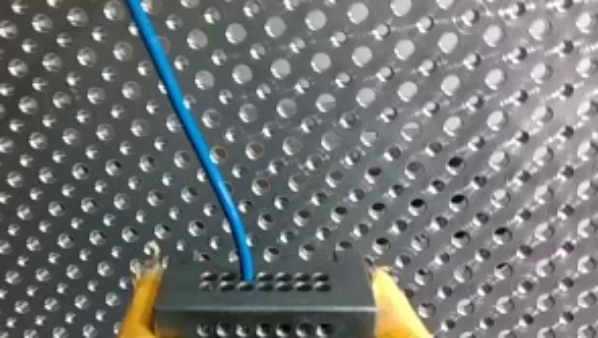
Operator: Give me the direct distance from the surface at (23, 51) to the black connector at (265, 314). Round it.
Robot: about 27 cm
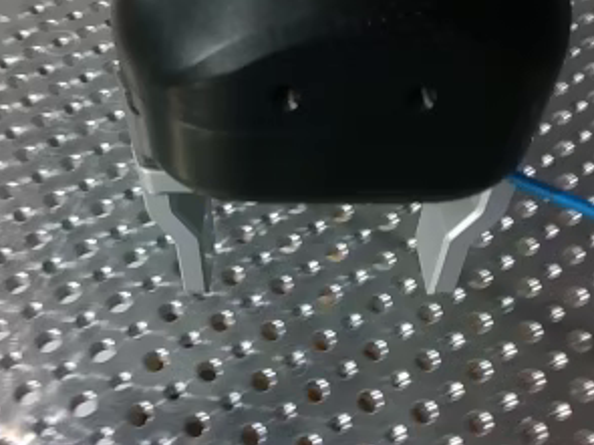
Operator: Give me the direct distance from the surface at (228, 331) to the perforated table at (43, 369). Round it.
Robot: about 7 cm
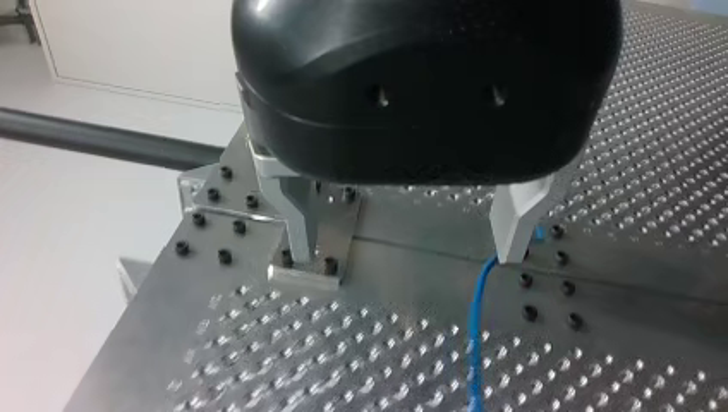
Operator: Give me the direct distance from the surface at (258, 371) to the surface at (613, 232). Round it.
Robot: about 31 cm
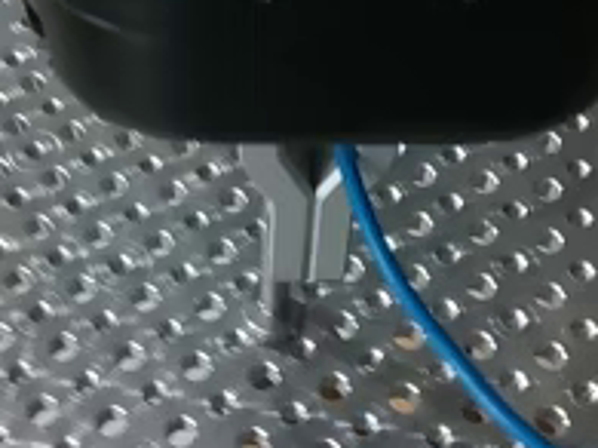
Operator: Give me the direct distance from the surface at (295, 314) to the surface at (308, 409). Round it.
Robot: about 3 cm
